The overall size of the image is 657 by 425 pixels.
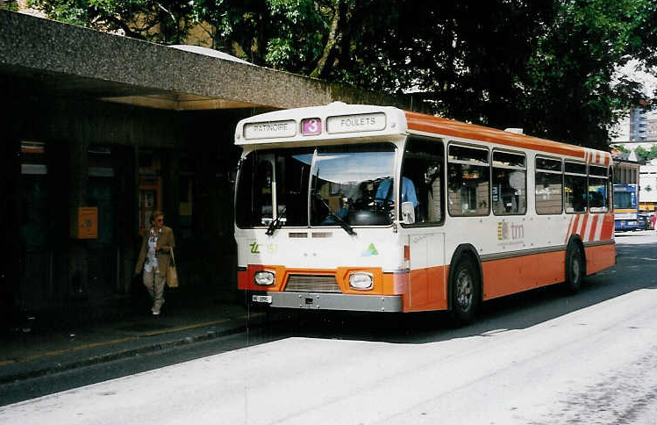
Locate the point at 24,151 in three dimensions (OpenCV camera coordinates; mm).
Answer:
(-5056, -1015, 13167)

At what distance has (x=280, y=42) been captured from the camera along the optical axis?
17666 millimetres

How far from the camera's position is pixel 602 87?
23.0 meters

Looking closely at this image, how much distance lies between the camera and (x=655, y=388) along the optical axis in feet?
24.8

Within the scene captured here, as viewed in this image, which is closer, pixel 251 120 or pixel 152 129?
pixel 251 120

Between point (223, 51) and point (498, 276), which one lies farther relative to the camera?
point (223, 51)

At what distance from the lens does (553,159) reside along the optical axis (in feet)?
49.5

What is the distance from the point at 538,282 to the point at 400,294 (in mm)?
5127

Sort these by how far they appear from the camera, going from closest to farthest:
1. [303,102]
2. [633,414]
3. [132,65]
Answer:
[633,414]
[132,65]
[303,102]

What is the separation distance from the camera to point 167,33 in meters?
21.9

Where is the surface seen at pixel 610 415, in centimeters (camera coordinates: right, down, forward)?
(231, 166, 652)

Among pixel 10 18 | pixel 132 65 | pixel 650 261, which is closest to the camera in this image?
pixel 10 18

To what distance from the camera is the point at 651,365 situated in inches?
341

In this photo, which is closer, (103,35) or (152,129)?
(103,35)

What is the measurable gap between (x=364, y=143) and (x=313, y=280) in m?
1.95

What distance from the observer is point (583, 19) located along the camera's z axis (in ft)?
71.1

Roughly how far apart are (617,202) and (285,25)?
42400 mm

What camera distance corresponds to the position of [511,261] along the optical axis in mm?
13141

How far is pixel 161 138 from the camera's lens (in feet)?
50.7

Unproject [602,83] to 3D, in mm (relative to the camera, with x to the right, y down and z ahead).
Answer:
(7770, -3649, 22619)

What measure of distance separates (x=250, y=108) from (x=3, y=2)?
1202cm

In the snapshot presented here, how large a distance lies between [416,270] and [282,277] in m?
1.86

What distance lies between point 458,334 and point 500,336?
1.97 feet
